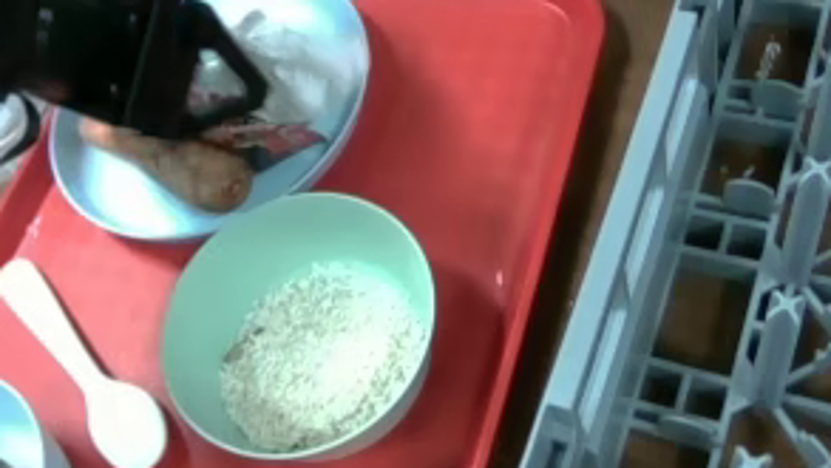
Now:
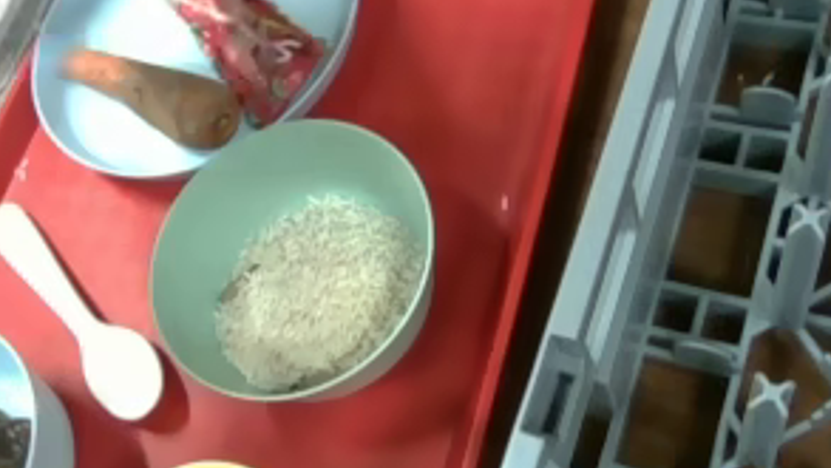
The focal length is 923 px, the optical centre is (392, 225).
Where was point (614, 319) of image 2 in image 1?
[604, 391]
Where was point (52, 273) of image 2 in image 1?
[61, 328]
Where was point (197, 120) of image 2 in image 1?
[210, 186]
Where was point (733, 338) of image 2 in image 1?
[714, 415]
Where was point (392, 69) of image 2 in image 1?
[397, 147]
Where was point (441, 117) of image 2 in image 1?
[442, 194]
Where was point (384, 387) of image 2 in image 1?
[380, 450]
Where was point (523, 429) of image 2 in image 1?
out of view
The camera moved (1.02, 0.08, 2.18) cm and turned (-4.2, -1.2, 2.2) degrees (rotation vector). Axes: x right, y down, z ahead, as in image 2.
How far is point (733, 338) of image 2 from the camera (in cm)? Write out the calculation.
Match in image 1: (714, 415)
Lens distortion: small
Without the rotation = (714, 415) rotated by (4.2, 1.2, -2.2) degrees = (738, 334)
Parallax in x = 738 - 733 = 5 px, too small to triangulate
Depth: about 33.5 cm
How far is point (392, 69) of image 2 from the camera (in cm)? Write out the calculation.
Match in image 1: (397, 147)
Lens distortion: small
Without the rotation = (397, 147) rotated by (4.2, 1.2, -2.2) degrees = (412, 78)
Parallax in x = 412 - 392 = 20 px
Pixels from centre = 412 - 392 = 20 px
Depth = (focal length * move right - pixels from centre * move ahead) / parallax = (923 * 1.02 - 20 * 2.18) / 20 = (941.46 - 43.6) / 20 = 897.86 / 20 = 44.9 cm
